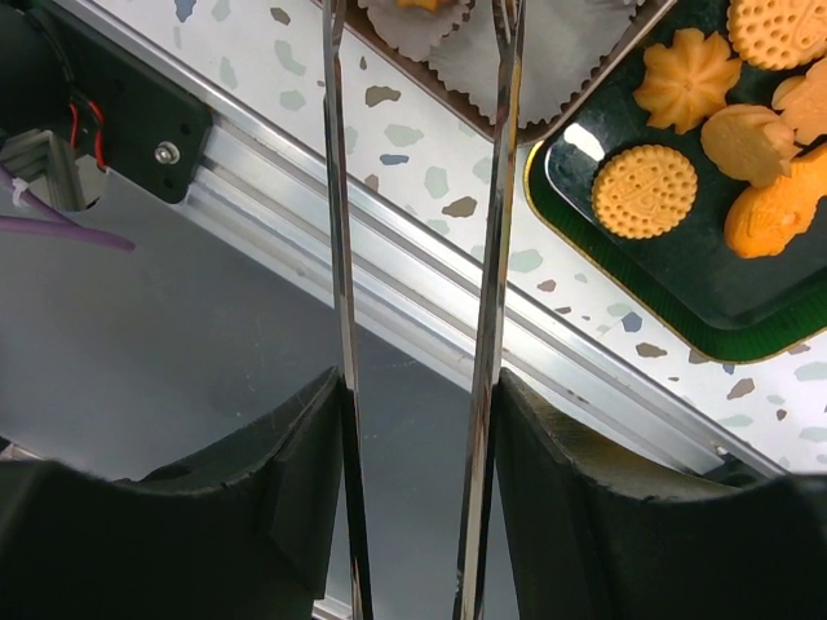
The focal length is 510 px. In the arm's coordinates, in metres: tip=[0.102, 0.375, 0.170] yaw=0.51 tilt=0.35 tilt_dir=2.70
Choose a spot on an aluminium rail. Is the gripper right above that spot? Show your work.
Aluminium rail: pixel (389, 271)
Where the gripper would land: (482, 190)
Error right in the picture ≈ -0.056 m
Error up in the picture ≈ -0.057 m
Picture right, in the arm's axes = (cos(yaw), sin(yaw)) = (cos(0.51), sin(0.51)) = (0.873, 0.488)
Picture up, in the arm's axes = (-sin(yaw), cos(yaw)) = (-0.488, 0.873)
Move = error right × picture right + error up × picture up = -0.056 × (0.873, 0.488) + (-0.057) × (-0.488, 0.873) = (-0.021, -0.077) m
Goal = tip + move = (0.102, 0.375) + (-0.021, -0.077) = (0.081, 0.298) m
Distance to move = √((-0.021)² + (-0.077)²) = 0.080 m
Lined up (within 0.02 m)? 0.080 ≥ 0.02, so no
